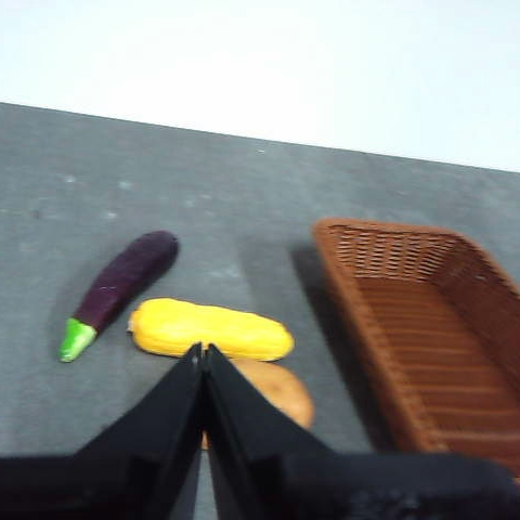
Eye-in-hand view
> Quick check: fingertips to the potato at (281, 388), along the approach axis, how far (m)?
0.16 m
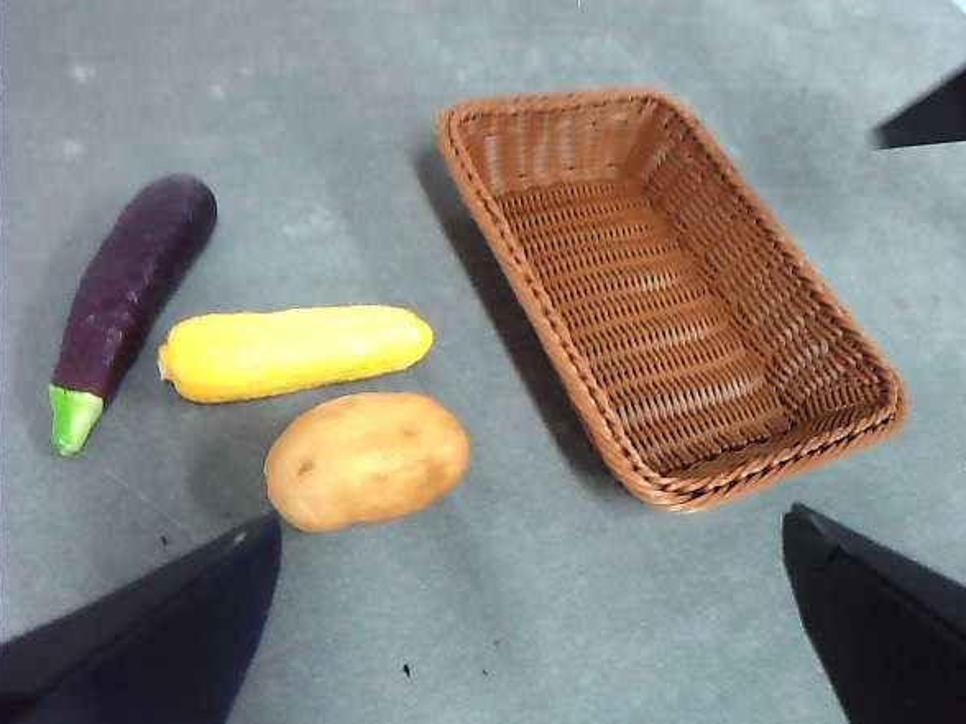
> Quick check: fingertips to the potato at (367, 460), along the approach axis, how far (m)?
0.18 m
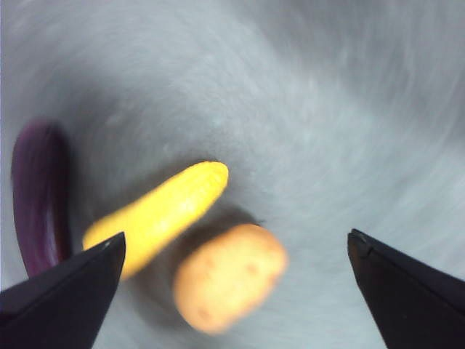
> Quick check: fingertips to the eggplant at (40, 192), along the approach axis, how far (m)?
0.13 m
